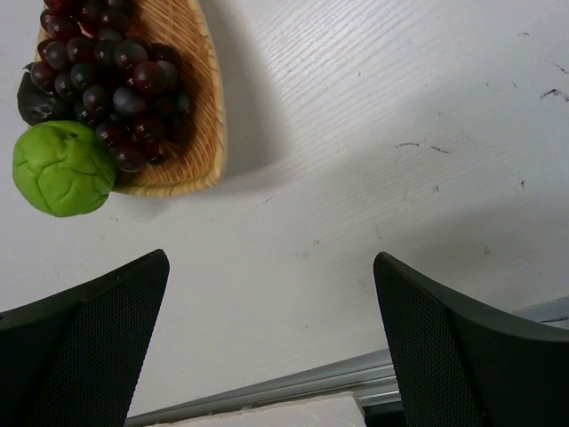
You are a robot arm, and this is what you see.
> Tell me if the surface at (x=40, y=220) is farther away than the surface at (x=34, y=135). (yes/no)
Yes
> Between the surface at (x=0, y=108) and the surface at (x=47, y=110), which is further from where the shot was taken? Reply in plain English.
Given the surface at (x=47, y=110) and the surface at (x=0, y=108), the farther one from the lens is the surface at (x=0, y=108).
> Find the depth of the surface at (x=484, y=166). I need it in meters. A rough figure will do. Reply in plain English.
The image puts the surface at (x=484, y=166) at a depth of 0.23m.
> At what distance from the camera does the surface at (x=404, y=138) appear (meters)? A rough figure will do. Reply in plain English.
The distance between the lens and the surface at (x=404, y=138) is 0.24m.
> is the camera less than 0.2m away from the surface at (x=413, y=161)
(yes/no)
No
> Estimate how far the surface at (x=34, y=135) lies from the surface at (x=0, y=108) in the physical scene. I need it in meters. A rough figure will do. Reply in plain English.
The vector from the surface at (x=0, y=108) to the surface at (x=34, y=135) has a length of 0.19m.
